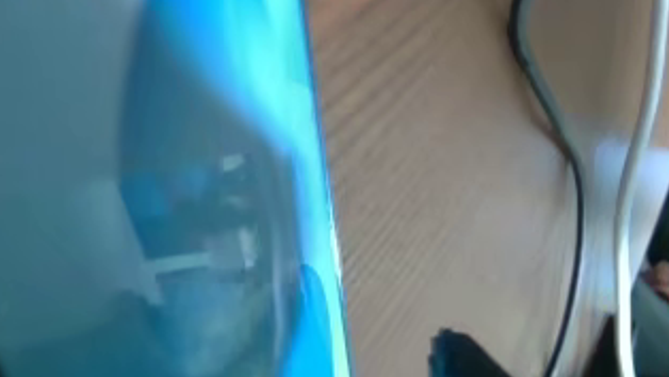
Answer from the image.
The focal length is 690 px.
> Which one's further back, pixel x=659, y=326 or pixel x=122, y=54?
pixel x=659, y=326
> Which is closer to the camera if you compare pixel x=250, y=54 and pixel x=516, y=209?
pixel x=250, y=54
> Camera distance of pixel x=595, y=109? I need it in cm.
around 33.3 centimetres
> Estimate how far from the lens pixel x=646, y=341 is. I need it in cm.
around 168.3 centimetres
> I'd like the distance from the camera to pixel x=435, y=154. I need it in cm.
around 17.8 centimetres
